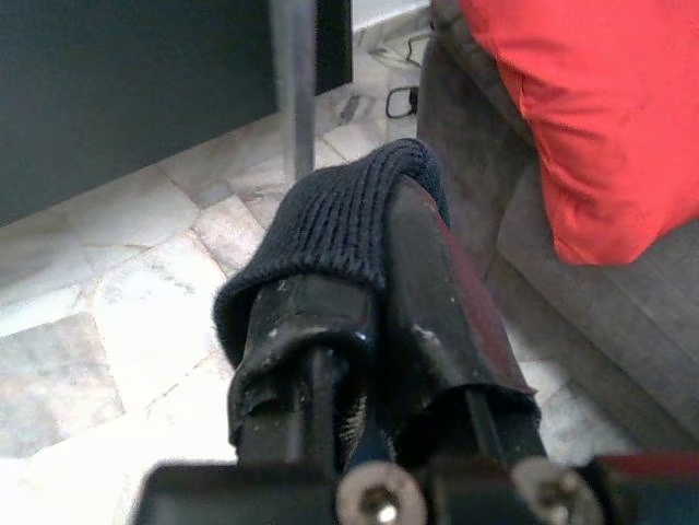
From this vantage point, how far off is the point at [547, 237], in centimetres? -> 53.0 centimetres
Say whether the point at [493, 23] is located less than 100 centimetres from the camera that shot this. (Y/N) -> Y
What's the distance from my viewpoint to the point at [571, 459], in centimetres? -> 70.0 centimetres
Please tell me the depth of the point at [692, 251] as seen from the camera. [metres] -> 0.402 metres
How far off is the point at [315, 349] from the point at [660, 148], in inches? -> 16.6 inches
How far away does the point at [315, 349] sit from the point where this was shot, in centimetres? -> 7.4 centimetres
